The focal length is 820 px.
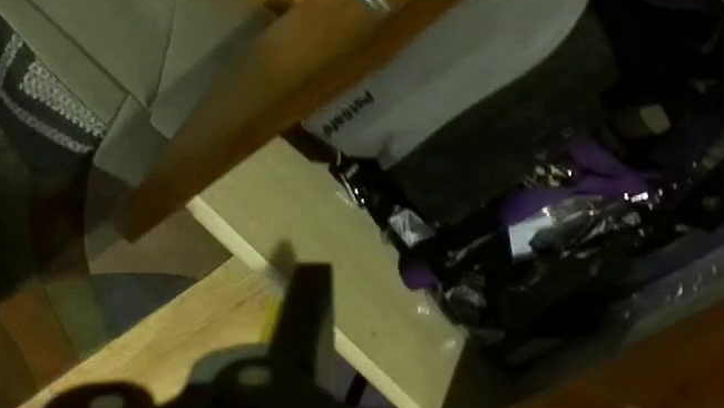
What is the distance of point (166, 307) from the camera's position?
174.4 cm

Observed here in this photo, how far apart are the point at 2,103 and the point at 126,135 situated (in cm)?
26.0

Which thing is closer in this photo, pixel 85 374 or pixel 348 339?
pixel 348 339

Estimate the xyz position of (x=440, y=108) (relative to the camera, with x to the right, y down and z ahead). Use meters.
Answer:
(0.045, -0.055, 0.468)

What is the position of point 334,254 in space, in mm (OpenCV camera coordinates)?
(-17, 33, 534)

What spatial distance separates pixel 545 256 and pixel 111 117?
40.36 inches

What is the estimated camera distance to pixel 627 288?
573mm

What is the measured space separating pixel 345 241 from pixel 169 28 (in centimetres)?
86.5

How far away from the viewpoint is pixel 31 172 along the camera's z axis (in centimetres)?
158.3

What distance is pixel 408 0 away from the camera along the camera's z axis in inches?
14.03

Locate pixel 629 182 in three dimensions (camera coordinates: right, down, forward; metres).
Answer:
(0.189, -0.015, 0.568)

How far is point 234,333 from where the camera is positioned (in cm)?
178.0

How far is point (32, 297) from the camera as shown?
175.3cm

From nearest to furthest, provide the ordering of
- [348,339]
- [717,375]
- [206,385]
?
[206,385] → [717,375] → [348,339]

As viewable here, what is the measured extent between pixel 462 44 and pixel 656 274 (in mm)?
241

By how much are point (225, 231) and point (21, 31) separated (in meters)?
1.095

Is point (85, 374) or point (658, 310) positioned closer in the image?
point (658, 310)

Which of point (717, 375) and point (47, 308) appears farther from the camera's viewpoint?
point (47, 308)

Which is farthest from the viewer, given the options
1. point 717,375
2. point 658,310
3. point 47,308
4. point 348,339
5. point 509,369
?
point 47,308

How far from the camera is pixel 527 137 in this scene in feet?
1.667

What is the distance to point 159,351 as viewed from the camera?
1822mm

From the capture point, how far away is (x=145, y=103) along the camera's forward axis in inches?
53.33

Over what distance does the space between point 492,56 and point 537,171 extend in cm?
15.3
